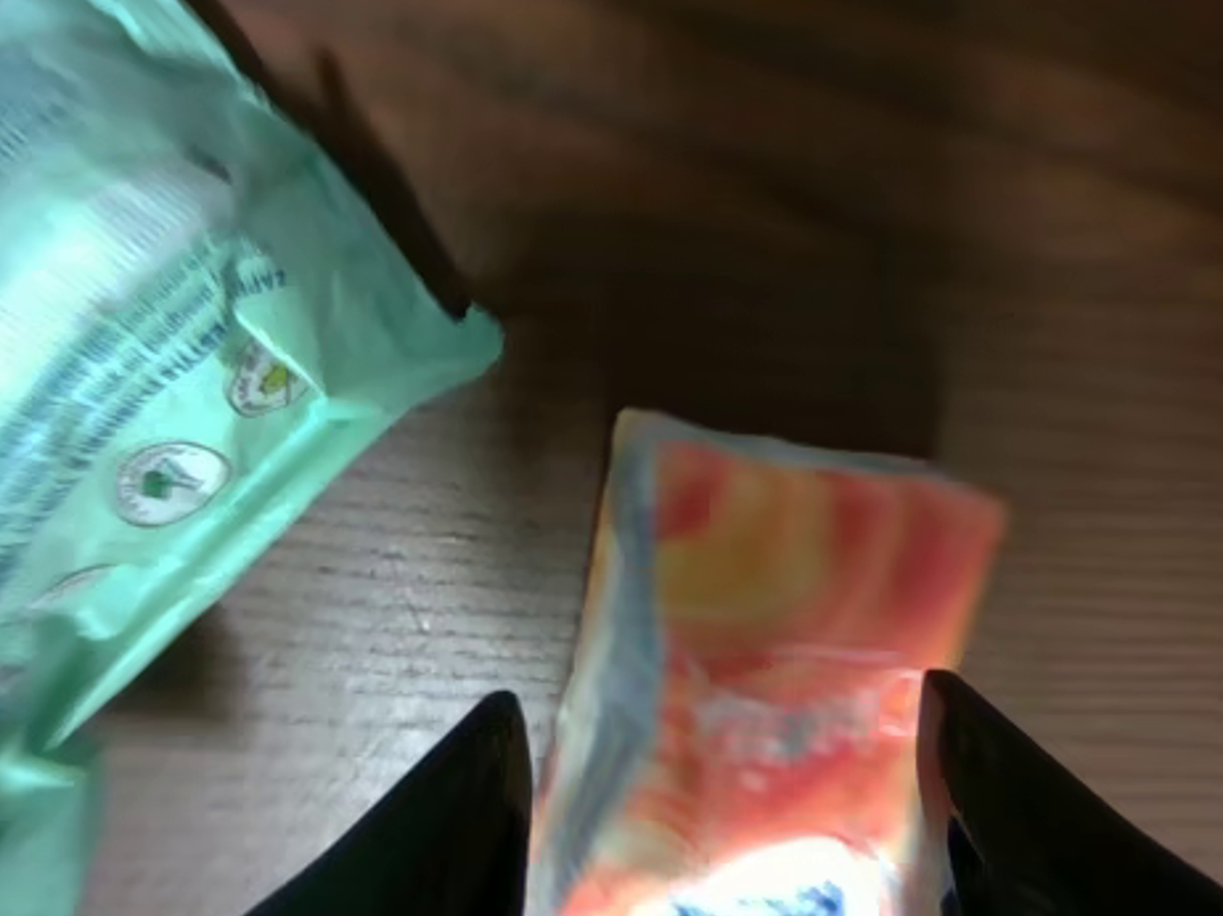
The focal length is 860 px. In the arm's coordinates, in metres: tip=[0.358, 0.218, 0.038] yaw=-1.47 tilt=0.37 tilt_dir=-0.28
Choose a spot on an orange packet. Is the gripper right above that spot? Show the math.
Orange packet: at (790, 557)
Where the gripper would land: (678, 691)
Offset right in the image ≈ 0.015 m
Offset up in the image ≈ 0.019 m
Image right, in the arm's axes = (cos(yaw), sin(yaw)) = (cos(-1.47), sin(-1.47)) = (0.101, -0.995)
Image up, in the arm's axes = (-sin(yaw), cos(yaw)) = (0.995, 0.101)
Move = offset right · image right + offset up · image up = 0.015 · (0.101, -0.995) + 0.019 · (0.995, 0.101) = (0.020, -0.013) m
Goal = tip + move = (0.358, 0.218) + (0.020, -0.013) = (0.378, 0.205) m
Length of the move = √(0.020² + (-0.013)²) = 0.024 m
Lined up (within 0.02 m)? 0.024 ≥ 0.02, so no
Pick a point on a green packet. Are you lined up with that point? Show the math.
Green packet: at (160, 329)
Where the gripper would land: (678, 691)
Offset right in the image ≈ -0.058 m
Offset up in the image ≈ 0.047 m
Image right, in the arm's axes = (cos(yaw), sin(yaw)) = (cos(-1.47), sin(-1.47)) = (0.101, -0.995)
Image up, in the arm's axes = (-sin(yaw), cos(yaw)) = (0.995, 0.101)
Move = offset right · image right + offset up · image up = -0.058 · (0.101, -0.995) + 0.047 · (0.995, 0.101) = (0.041, 0.062) m
Goal = tip + move = (0.358, 0.218) + (0.041, 0.062) = (0.399, 0.280) m
Length of the move = √(0.041² + 0.062²) = 0.074 m
Lined up (within 0.02 m)? 0.074 ≥ 0.02, so no
